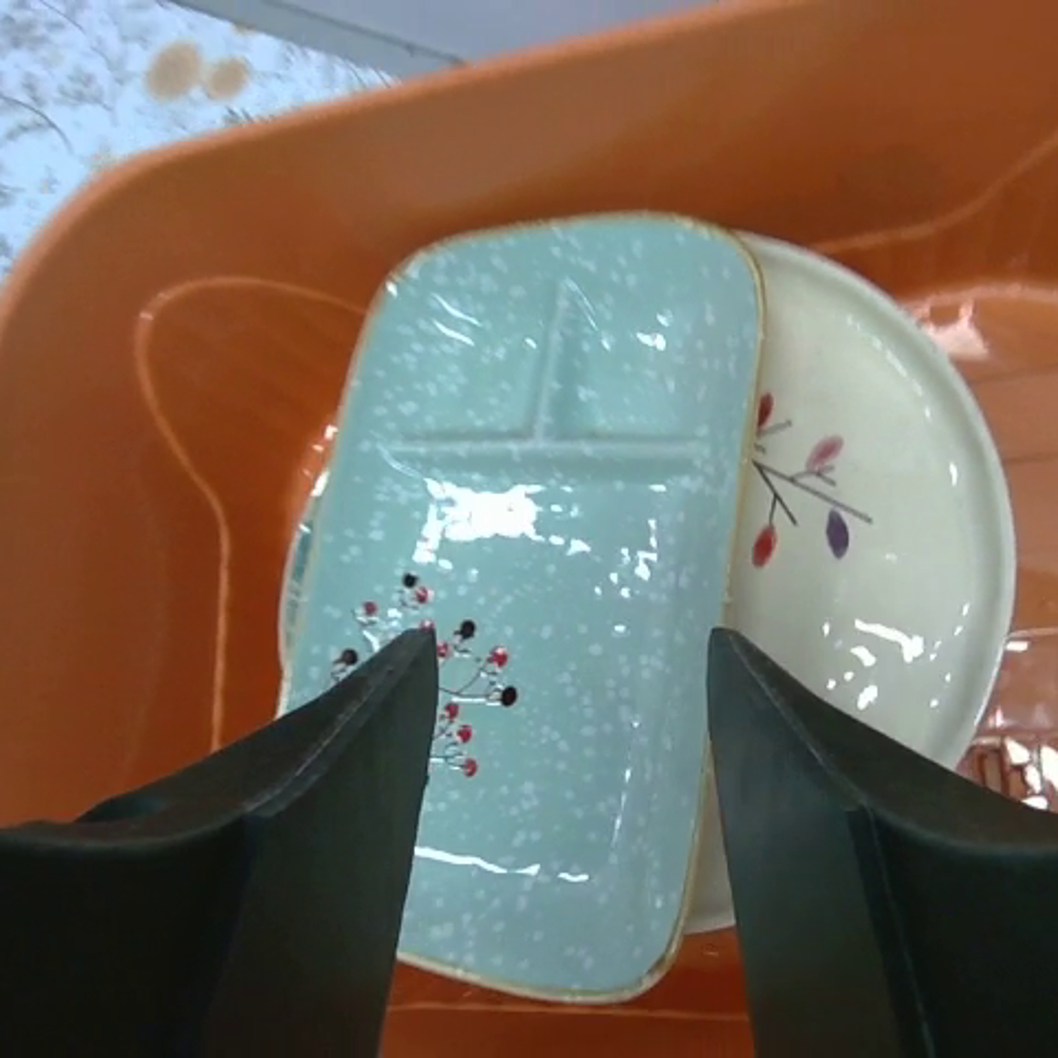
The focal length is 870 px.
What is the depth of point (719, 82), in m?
0.229
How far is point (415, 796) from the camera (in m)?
0.130
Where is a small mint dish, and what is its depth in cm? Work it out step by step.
Position in the image: (530, 497)
Endpoints: (456, 977), (560, 222)
Apparent size = sqrt((560 - 456)^2 + (977 - 222)^2) = 762 px
Physical size: about 21.9 cm
Depth = focal length * physical size / apparent size = 870 * 21.9 / 762 = 25.0 cm
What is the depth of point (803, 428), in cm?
25.2
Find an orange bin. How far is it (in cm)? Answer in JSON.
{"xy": [1050, 170], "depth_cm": 25.8}
